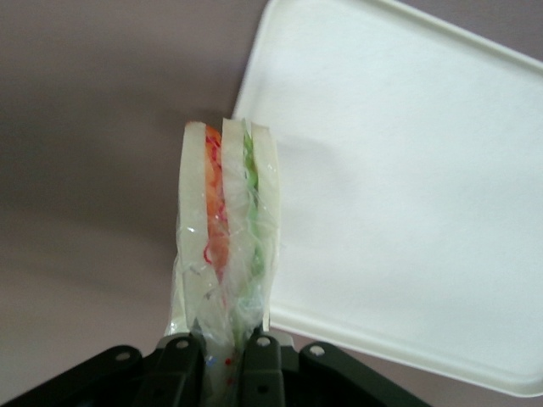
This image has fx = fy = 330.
| cream tray position in the image | 407,187 |
| the sandwich range from camera | 13 centimeters |
